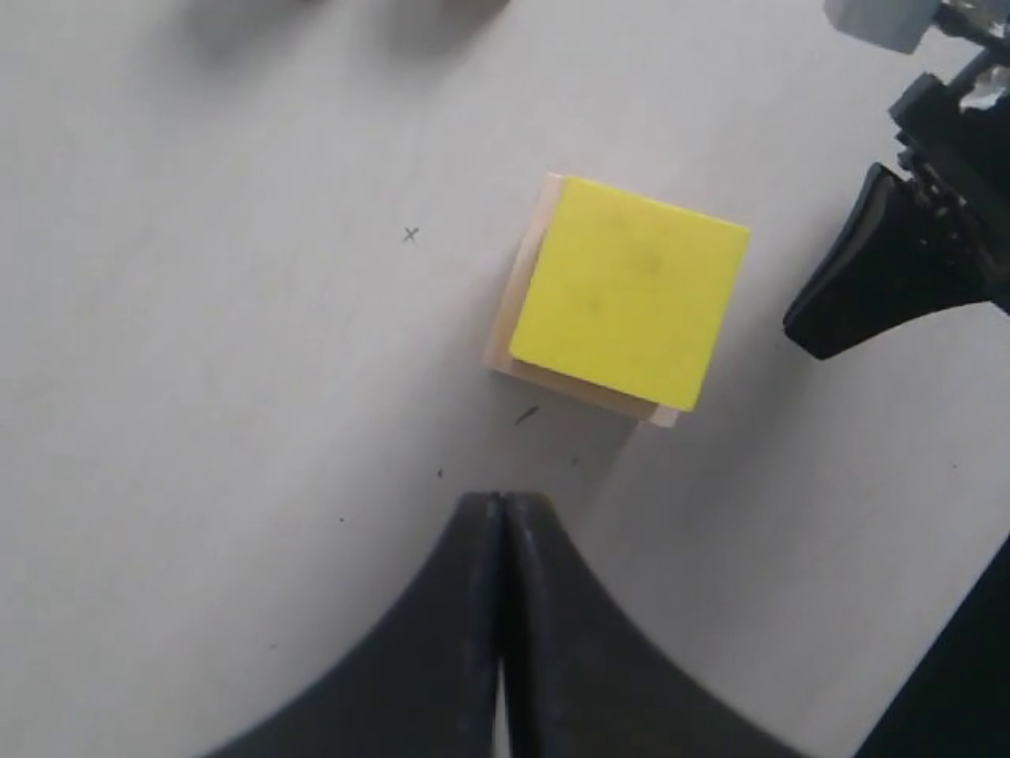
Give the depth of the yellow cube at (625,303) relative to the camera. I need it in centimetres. 23.8
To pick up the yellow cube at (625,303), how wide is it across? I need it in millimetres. 59
